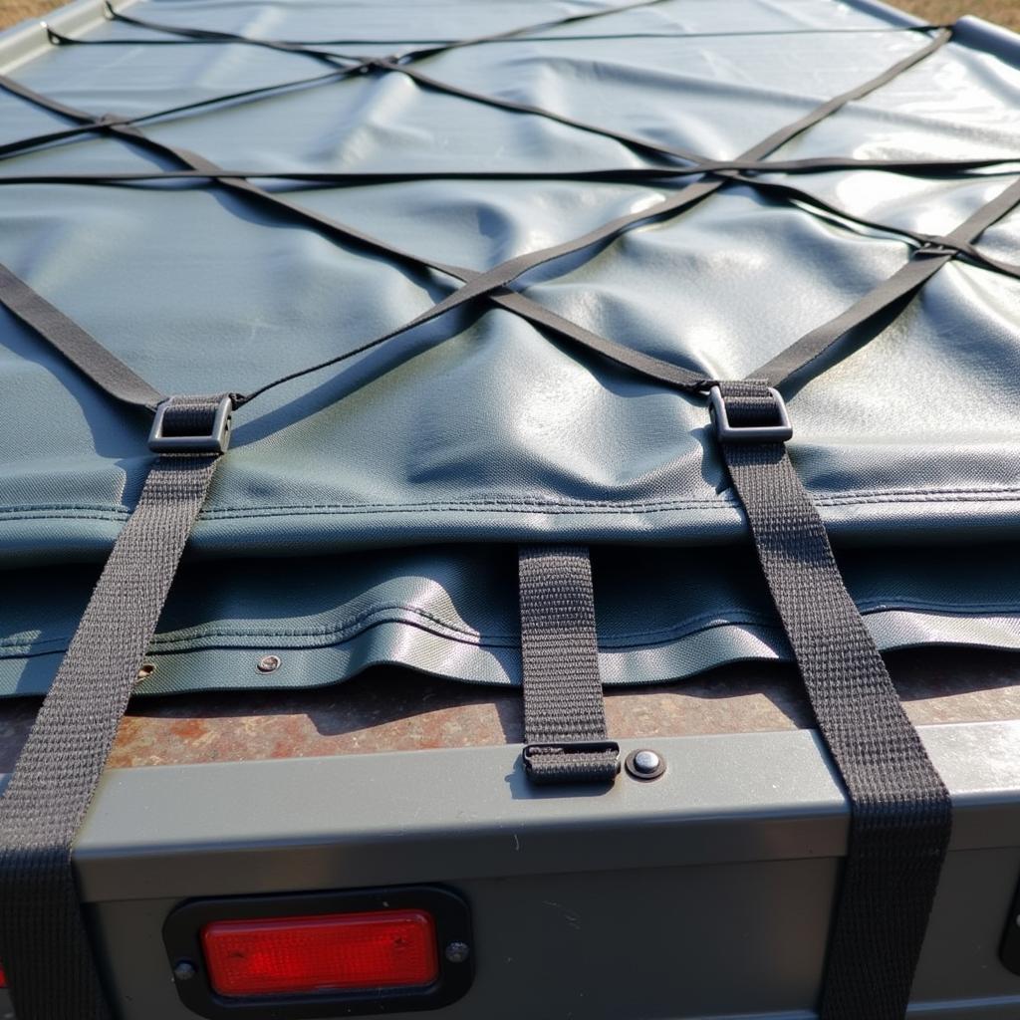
gripper aperture needed for the black webbing strap at [561, 668]? Tell me briefly.
Somewhere near 3.8 cm.
The strap slider buckle at [753, 430]: how wide? Answer in a sentence.
My estimate is 4.7 cm.
Which is of larger size, the reflector housing at [321, 952] or the black plastic buckle at [564, 756]? Tell me briefly.
Probably the reflector housing.
